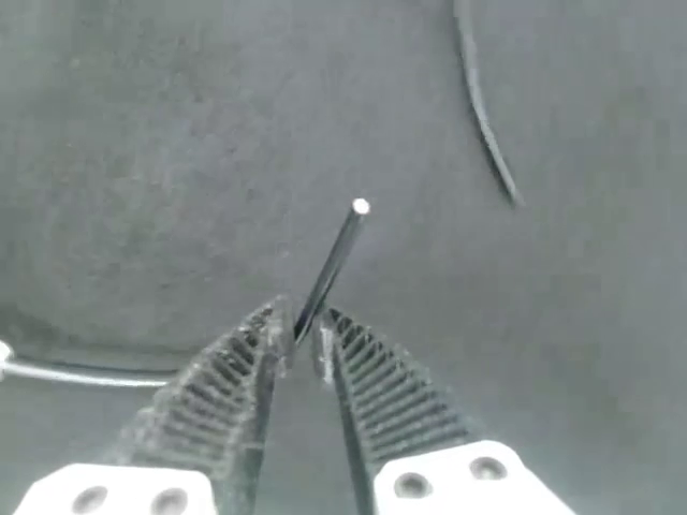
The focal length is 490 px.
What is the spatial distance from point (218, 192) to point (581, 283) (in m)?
0.133

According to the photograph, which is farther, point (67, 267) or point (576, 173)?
point (576, 173)

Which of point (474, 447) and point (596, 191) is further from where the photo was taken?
point (596, 191)

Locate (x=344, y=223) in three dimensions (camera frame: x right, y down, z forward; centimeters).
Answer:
(0.2, -0.9, 16.0)

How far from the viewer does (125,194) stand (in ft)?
0.476

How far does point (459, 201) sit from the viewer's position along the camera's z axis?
0.543 feet

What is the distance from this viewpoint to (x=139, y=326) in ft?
0.501

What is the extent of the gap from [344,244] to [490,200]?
0.173 feet

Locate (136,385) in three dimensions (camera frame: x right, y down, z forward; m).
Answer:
(-0.064, 0.043, 0.156)

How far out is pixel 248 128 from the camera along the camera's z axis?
14.9 cm

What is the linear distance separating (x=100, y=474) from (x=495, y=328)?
139mm

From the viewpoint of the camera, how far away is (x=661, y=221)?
18.1 centimetres

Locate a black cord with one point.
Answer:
(340, 245)

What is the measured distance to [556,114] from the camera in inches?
6.54

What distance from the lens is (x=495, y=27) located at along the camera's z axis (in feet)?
0.515

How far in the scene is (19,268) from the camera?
0.143 m

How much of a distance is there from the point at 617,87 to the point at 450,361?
4.38 inches

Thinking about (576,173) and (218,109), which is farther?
(576,173)
